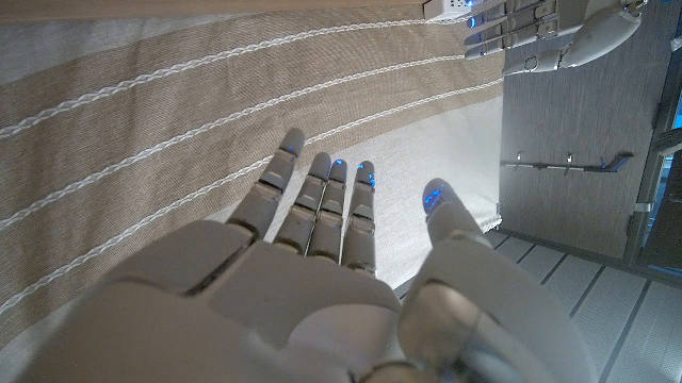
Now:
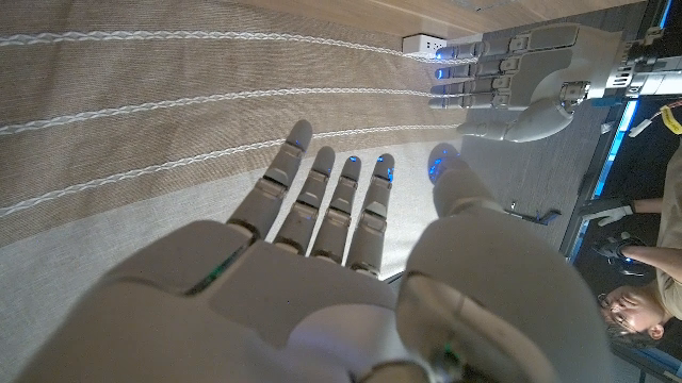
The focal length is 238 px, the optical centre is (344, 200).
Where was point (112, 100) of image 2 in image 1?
[178, 128]
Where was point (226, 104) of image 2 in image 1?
[269, 111]
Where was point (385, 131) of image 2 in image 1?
[419, 104]
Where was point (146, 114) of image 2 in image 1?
[206, 134]
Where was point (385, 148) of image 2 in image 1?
[422, 122]
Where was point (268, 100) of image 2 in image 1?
[304, 98]
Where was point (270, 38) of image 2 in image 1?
[298, 38]
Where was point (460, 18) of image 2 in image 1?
out of view
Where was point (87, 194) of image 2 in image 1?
[172, 215]
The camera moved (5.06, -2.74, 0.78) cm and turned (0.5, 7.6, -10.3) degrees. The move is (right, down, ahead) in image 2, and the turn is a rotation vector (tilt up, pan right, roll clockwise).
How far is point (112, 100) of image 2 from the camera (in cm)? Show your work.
Match in image 1: (178, 128)
Lens distortion: small, but non-square pixels can throw off triangulation
Depth by eye ~ 42.9 cm
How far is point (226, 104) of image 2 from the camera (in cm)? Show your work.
Match in image 1: (269, 111)
Lens distortion: small, but non-square pixels can throw off triangulation
Depth by eye ~ 52.5 cm
